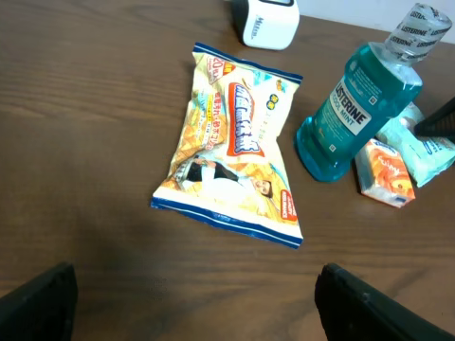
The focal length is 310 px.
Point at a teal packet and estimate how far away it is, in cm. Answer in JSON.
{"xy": [429, 152], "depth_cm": 37.1}
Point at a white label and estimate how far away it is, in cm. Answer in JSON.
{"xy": [354, 116], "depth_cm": 28.7}
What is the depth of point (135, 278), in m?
0.230
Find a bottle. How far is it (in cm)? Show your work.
Location: (378, 86)
Endpoints: (346, 65), (398, 113)
Apparent span = √((398 − 346)² + (113 − 65)²) = 71 px
Real span ≈ 6.4 cm
Distance = focal length × real span / apparent span = 310 × 6.4 / 71 = 27.9 cm
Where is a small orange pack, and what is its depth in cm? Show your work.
Location: (385, 181)
Endpoints: (359, 178), (405, 168)
Apparent span = √((405 − 359)² + (178 − 168)²) = 47 px
Real span ≈ 5.4 cm
Distance = focal length × real span / apparent span = 310 × 5.4 / 47 = 35.6 cm
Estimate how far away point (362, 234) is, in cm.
30.8
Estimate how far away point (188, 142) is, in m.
0.302
